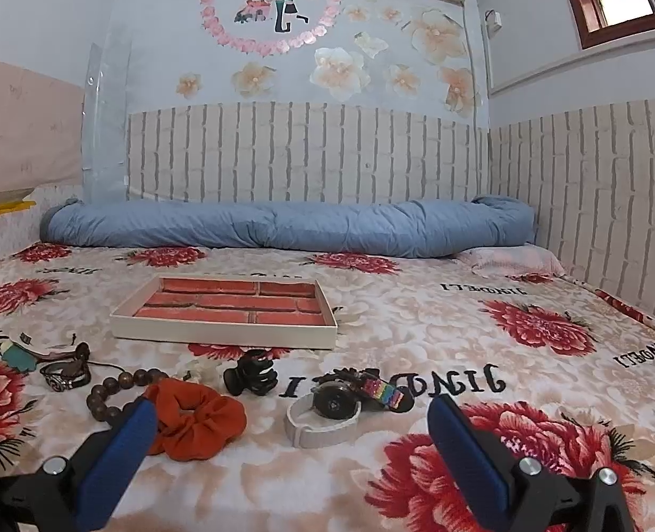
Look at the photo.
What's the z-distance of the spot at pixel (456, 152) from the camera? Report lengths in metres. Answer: 1.510 metres
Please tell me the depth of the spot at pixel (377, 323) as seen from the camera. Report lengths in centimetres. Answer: 53.8 centimetres
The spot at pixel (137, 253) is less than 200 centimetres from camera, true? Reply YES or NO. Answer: YES
